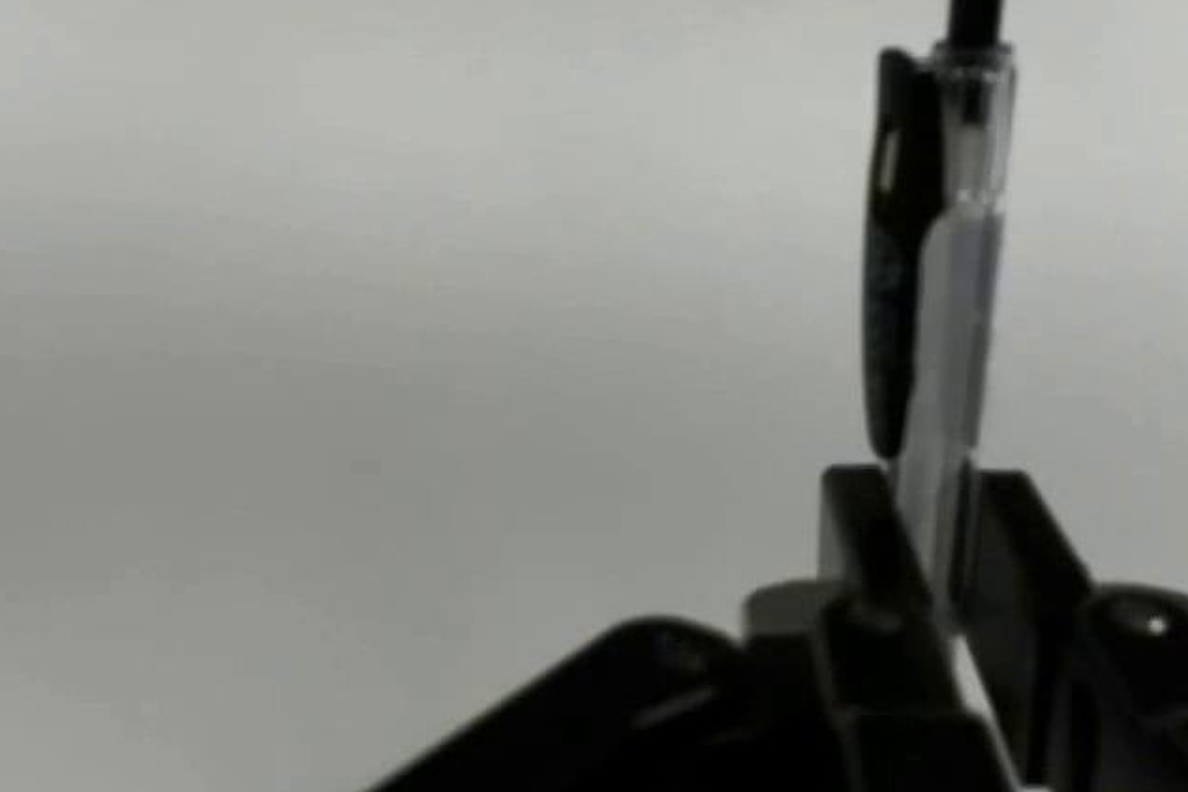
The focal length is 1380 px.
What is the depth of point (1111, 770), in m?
0.118
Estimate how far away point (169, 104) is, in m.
0.395
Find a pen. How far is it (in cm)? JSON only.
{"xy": [944, 111], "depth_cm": 14.7}
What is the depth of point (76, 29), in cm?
39.2
